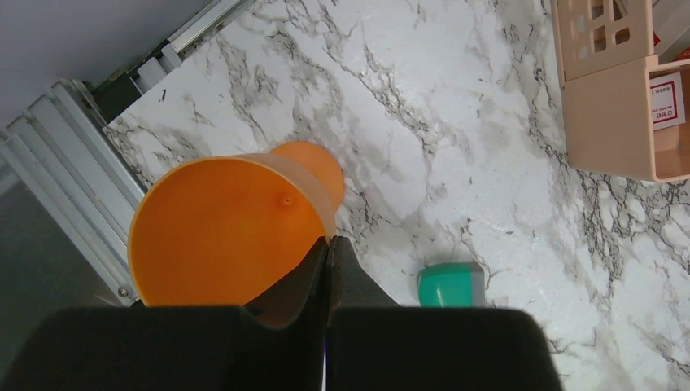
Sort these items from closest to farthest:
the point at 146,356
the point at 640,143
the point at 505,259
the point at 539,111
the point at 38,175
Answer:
1. the point at 146,356
2. the point at 640,143
3. the point at 539,111
4. the point at 505,259
5. the point at 38,175

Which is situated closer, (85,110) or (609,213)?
(609,213)

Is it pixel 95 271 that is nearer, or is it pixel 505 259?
pixel 505 259

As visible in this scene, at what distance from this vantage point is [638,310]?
0.30 m

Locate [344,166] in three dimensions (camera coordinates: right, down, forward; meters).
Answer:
(-0.003, -0.028, 0.297)

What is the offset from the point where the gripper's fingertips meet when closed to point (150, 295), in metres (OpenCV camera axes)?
(-0.071, 0.019, -0.010)

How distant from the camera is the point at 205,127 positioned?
0.990 feet

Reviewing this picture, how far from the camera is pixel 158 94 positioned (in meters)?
0.30

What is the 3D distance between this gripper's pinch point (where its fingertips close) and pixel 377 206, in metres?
0.15

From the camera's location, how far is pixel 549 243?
0.29m

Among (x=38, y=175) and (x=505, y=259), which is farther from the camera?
(x=38, y=175)

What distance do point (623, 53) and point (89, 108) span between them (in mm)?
411

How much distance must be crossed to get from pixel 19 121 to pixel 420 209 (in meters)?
0.37

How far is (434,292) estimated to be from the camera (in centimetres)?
28.8

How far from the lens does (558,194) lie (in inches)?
11.28

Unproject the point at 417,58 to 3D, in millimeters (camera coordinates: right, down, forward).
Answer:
(55, -112, 278)

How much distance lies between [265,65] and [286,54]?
1.9 centimetres

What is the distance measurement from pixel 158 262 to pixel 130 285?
22.9 cm

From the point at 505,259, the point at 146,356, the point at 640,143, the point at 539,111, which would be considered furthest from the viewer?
the point at 505,259

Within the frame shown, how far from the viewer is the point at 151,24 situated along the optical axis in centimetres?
29.3

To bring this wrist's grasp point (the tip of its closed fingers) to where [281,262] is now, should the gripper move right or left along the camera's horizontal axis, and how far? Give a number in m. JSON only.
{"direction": "left", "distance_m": 0.029}

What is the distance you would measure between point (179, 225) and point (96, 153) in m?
0.22

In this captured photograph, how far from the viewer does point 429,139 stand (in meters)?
0.29

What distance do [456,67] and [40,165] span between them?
1.244 feet

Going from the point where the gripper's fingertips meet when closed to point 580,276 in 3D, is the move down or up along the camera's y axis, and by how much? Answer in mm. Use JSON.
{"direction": "down", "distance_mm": 46}

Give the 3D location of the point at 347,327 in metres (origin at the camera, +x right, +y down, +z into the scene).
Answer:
(0.000, 0.012, 0.033)

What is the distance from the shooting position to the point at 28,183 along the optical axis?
12.78 inches
